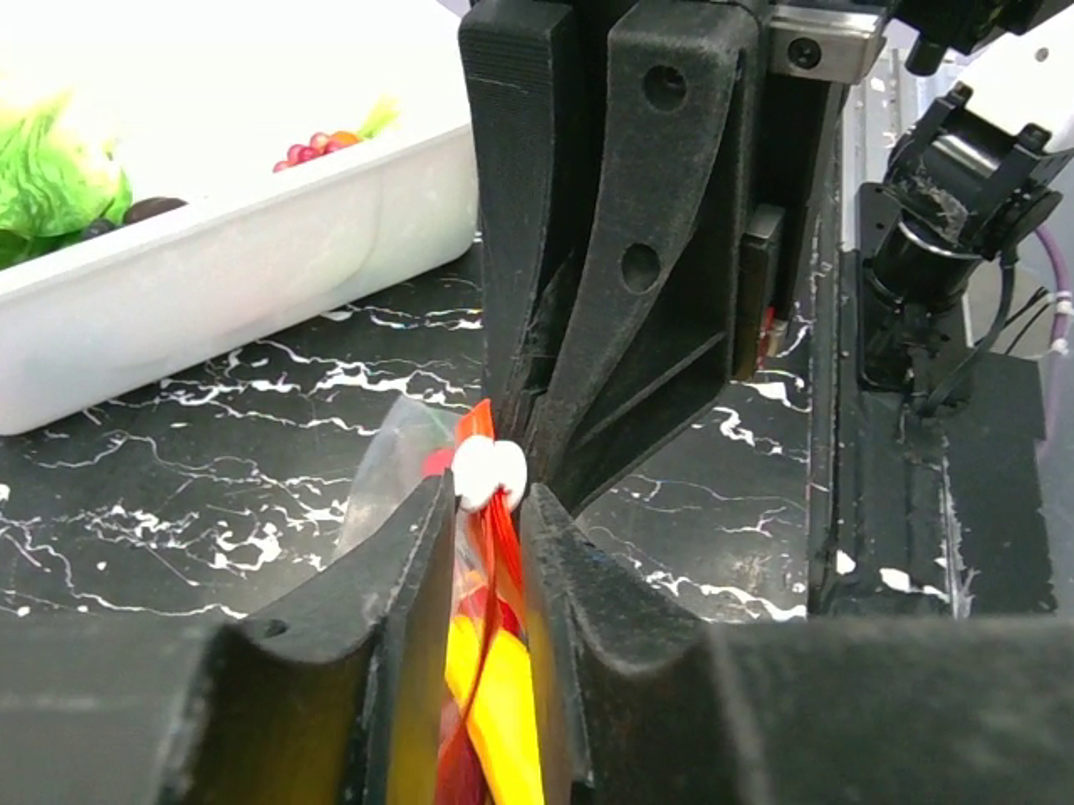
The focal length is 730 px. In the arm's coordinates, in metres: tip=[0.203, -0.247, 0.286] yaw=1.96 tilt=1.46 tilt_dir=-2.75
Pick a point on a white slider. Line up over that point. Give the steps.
White slider: pixel (490, 465)
Where the gripper would land: (503, 738)
Gap right in the image: about 0.002 m
Gap up in the image: about 0.009 m
Image right, in the arm's axes = (cos(yaw), sin(yaw)) = (cos(1.96), sin(1.96)) = (-0.379, 0.925)
Image up, in the arm's axes = (-sin(yaw), cos(yaw)) = (-0.925, -0.379)
Move = gap right * image right + gap up * image up = 0.002 * (-0.379, 0.925) + 0.009 * (-0.925, -0.379) = (-0.009, -0.002) m
New position = tip + move = (0.203, -0.247) + (-0.009, -0.002) = (0.194, -0.249) m
Length of the move = sqrt((-0.009)^2 + (-0.002)^2) = 0.009 m
Already lined up (within 0.02 m)? 0.009 < 0.02, so yes
